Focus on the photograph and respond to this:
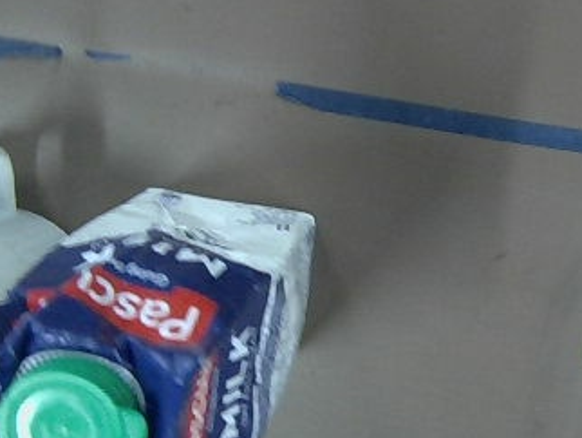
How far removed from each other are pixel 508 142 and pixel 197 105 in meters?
0.135

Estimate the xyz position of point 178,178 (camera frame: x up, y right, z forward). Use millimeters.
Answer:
(18, -49, 379)

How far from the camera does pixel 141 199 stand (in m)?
0.367

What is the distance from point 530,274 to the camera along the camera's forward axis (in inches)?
14.53

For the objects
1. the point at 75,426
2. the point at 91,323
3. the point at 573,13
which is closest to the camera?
the point at 75,426

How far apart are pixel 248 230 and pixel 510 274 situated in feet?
0.402

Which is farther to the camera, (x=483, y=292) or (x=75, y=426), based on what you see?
(x=483, y=292)

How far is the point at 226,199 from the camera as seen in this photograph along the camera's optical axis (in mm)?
378

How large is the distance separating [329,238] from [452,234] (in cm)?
5.5

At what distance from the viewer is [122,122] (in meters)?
0.377

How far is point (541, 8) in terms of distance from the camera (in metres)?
0.347

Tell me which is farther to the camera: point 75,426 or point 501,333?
point 501,333

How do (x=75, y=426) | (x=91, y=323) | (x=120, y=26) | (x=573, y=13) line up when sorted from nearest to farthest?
1. (x=75, y=426)
2. (x=91, y=323)
3. (x=573, y=13)
4. (x=120, y=26)

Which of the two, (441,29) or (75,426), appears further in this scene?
(441,29)

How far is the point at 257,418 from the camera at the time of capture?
274 millimetres

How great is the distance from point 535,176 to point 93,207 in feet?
0.643

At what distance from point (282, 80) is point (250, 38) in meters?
0.022

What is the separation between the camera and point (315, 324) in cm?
38.4

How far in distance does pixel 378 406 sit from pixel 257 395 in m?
0.129

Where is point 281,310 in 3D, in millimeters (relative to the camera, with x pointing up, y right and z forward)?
(-34, -4, 309)

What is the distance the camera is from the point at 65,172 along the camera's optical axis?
38.4 cm

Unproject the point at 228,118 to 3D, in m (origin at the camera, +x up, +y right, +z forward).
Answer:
(0.043, -0.026, 0.371)

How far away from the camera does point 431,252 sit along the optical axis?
0.372 m
